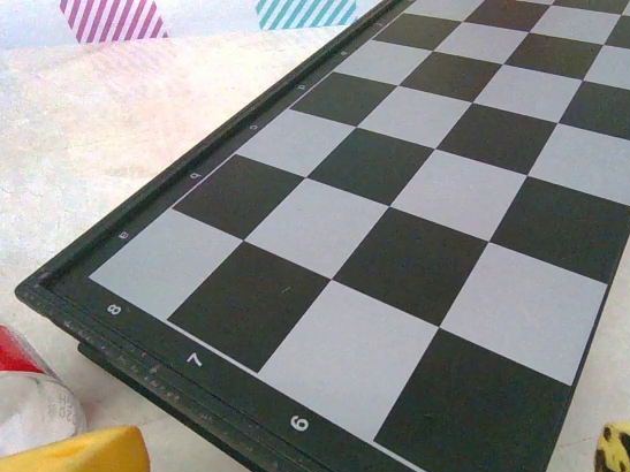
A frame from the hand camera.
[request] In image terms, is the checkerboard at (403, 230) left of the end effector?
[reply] No.
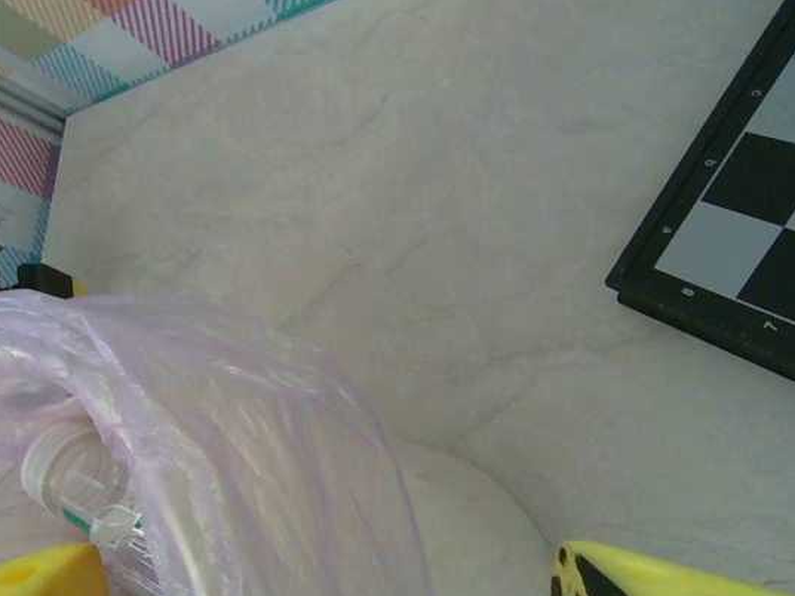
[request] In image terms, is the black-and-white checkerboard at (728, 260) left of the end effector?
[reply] No.
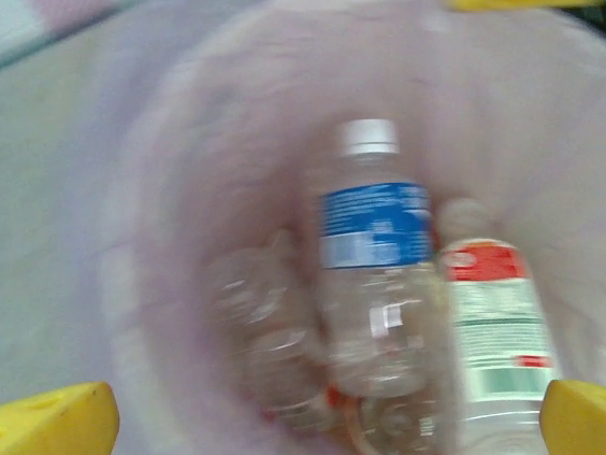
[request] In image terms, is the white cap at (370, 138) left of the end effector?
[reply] No.
